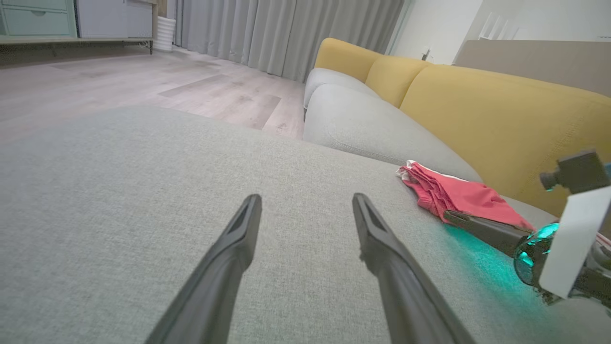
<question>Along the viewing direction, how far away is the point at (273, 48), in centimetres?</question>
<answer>335.5 cm</answer>
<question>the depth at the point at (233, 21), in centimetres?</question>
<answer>321.2 cm</answer>
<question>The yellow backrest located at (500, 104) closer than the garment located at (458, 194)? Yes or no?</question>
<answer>no</answer>
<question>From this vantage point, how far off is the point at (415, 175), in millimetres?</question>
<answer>376 mm</answer>
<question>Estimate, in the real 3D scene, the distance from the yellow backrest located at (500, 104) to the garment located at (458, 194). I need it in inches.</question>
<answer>29.4 in</answer>
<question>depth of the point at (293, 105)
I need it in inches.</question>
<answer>88.3 in</answer>
